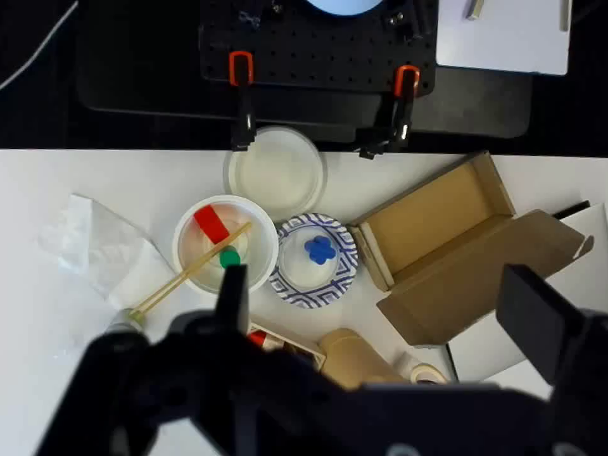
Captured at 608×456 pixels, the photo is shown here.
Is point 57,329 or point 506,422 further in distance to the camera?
point 57,329

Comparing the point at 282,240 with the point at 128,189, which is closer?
the point at 128,189

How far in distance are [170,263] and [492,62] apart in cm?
56.7

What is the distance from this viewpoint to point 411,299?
29.70 inches

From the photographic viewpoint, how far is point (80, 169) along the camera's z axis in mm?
683

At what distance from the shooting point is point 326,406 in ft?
0.270

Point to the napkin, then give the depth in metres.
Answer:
(113,249), 0.704 metres

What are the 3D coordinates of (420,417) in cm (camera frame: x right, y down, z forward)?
(2.2, 3.6, 8.8)

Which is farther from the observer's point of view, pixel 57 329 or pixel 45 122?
pixel 45 122

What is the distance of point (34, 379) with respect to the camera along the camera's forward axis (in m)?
0.698

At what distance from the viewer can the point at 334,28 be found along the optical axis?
54.2 centimetres

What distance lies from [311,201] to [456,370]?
0.391m

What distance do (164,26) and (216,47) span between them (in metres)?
0.081

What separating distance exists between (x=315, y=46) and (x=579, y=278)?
62.9 centimetres

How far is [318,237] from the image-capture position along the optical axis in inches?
29.97

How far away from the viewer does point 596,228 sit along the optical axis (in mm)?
837

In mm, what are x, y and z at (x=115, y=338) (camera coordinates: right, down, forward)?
(-43, 25, 104)

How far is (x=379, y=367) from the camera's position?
688 mm
